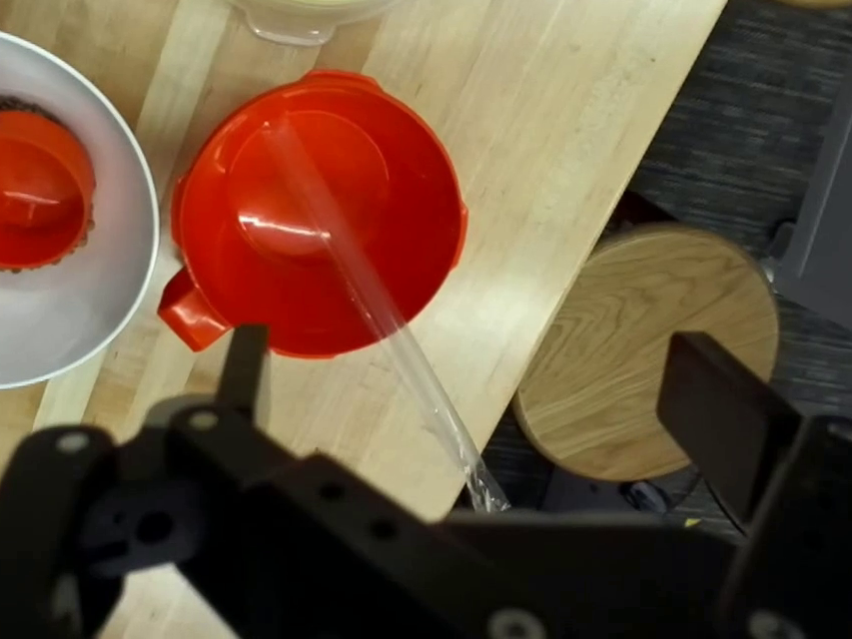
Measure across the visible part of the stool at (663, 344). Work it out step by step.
Physical span ≈ 32.9 cm
Edge pixels: (593, 479), (720, 237)
Span in the image = √((720 - 593)² + (479 - 237)²) = 273 px
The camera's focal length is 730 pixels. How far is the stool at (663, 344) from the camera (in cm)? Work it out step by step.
Depth = focal length · physical span / span in the image = 730 · 32.9 / 273 = 88.0 cm
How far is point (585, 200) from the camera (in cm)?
45.4
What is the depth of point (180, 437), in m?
0.11
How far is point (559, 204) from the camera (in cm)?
45.3
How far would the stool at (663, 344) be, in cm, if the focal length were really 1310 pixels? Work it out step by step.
Depth = focal length · physical span / span in the image = 1310 · 32.9 / 273 = 157.9 cm
